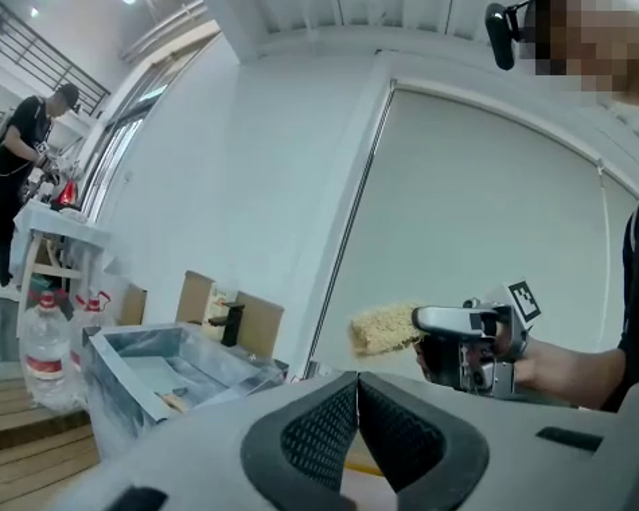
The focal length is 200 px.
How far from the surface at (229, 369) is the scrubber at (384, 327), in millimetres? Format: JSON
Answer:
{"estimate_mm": 698}
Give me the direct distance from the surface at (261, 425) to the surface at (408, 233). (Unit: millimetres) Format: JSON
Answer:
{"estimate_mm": 1045}
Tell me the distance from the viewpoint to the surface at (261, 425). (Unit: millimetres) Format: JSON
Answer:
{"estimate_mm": 55}
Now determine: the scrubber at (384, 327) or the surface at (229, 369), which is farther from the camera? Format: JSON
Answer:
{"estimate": "surface at (229, 369)"}
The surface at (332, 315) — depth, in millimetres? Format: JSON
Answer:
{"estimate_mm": 992}
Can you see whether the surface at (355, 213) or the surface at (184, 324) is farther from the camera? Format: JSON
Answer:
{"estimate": "surface at (355, 213)"}
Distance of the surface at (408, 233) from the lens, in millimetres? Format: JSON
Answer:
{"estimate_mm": 970}
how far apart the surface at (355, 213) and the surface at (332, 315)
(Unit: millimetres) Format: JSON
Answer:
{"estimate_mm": 554}
